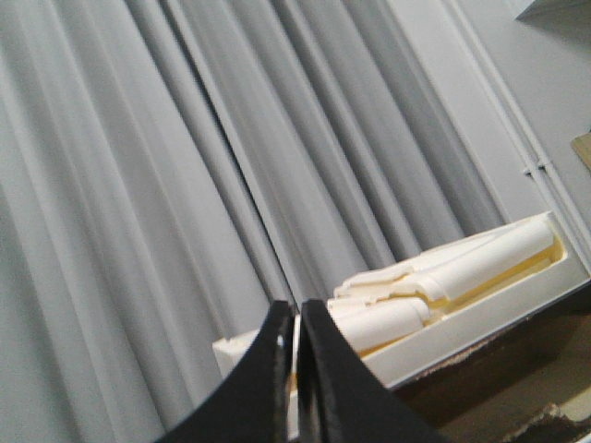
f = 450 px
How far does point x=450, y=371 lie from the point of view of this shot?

Roughly 36.1 cm.

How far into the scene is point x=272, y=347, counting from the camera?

Roughly 8.7 cm.

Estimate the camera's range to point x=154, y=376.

Roughly 79.2 cm.

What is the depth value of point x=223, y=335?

Roughly 84.7 cm.

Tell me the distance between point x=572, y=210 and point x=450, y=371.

Roughly 93.5 cm.

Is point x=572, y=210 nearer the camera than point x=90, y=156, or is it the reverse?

Point x=90, y=156.

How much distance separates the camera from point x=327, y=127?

Roughly 102.8 cm.

